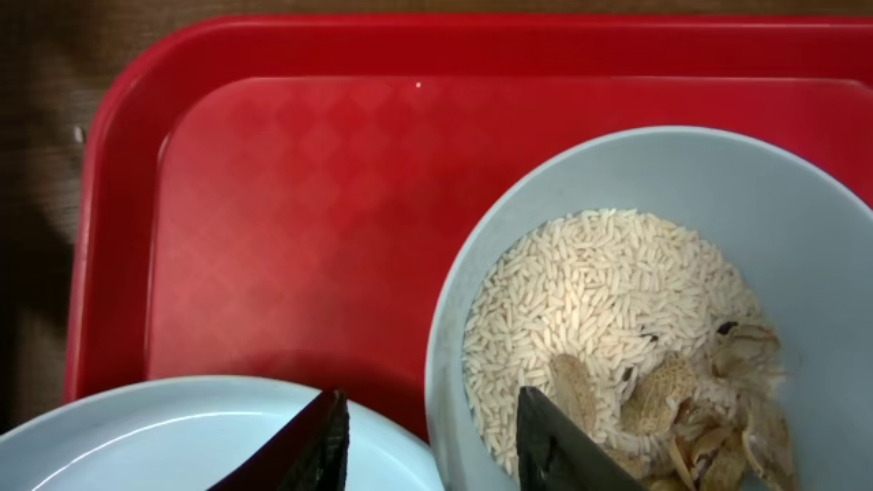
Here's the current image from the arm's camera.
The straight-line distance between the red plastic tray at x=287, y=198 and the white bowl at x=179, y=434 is 8.2 centimetres.
